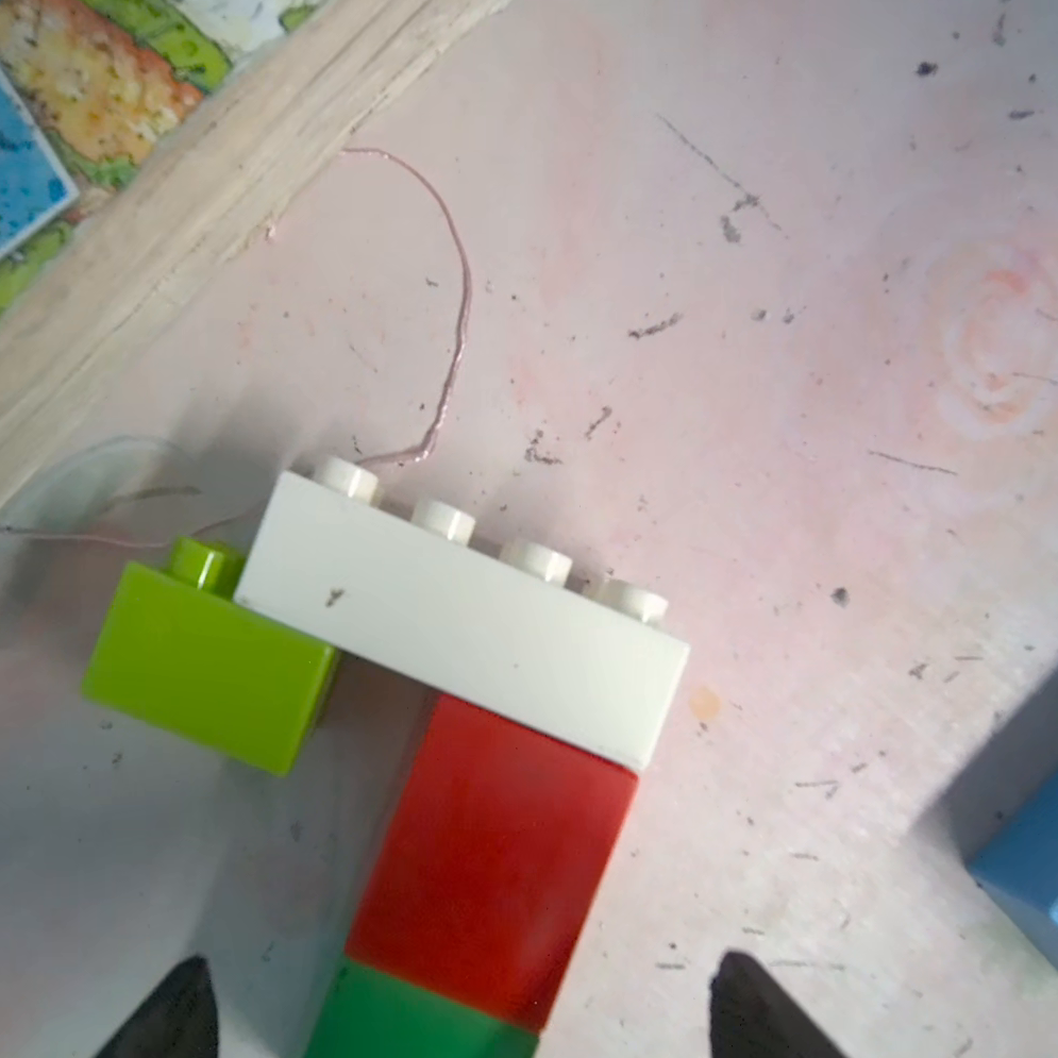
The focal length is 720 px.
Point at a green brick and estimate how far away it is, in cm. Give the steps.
Position in the image: (199, 668)
Endpoints: (112, 606), (326, 690)
Span in pixels = √((326 − 112)² + (690 − 606)²) = 230 px
Actual span ≈ 3.2 cm
Depth = focal length × actual span ÷ span in pixels = 720 × 3.2 ÷ 230 = 10.0 cm
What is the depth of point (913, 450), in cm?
13.5
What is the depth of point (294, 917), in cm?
13.3
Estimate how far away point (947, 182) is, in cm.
13.4
